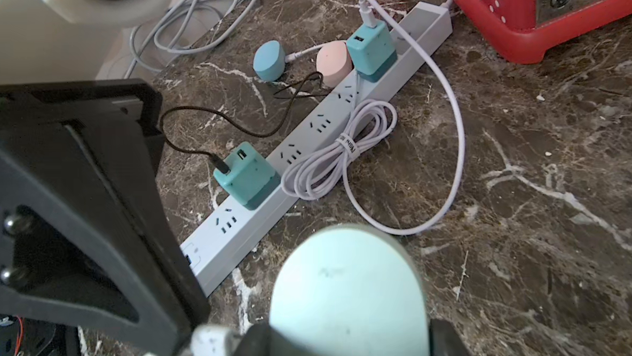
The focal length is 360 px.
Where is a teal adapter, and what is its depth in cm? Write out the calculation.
Pixel: (250, 181)
Edge pixels: (227, 157), (267, 196)
Span in the image = √((267 − 227)² + (196 − 157)²) = 56 px
Real span ≈ 4.9 cm
Depth = focal length × real span / span in the image = 360 × 4.9 / 56 = 31.5 cm
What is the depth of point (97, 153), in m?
0.125
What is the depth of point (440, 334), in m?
0.086
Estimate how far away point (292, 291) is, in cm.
9.1
